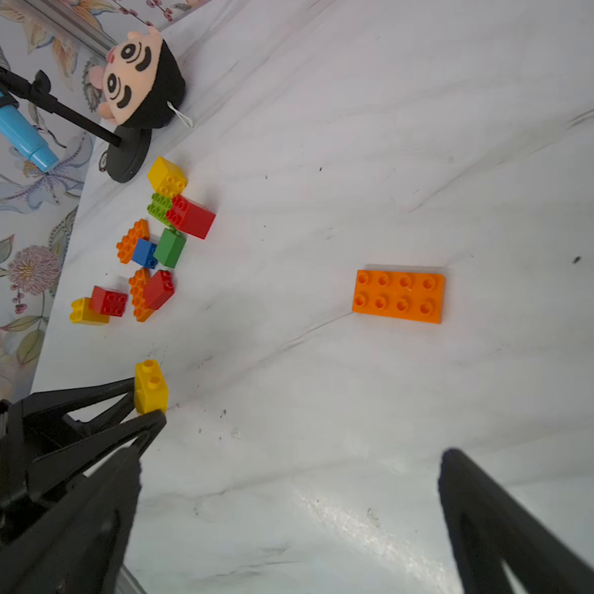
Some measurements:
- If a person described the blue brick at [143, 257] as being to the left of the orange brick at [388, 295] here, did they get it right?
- yes
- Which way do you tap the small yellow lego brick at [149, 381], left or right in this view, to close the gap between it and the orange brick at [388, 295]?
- right
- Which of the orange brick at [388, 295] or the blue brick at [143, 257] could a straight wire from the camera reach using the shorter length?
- the orange brick
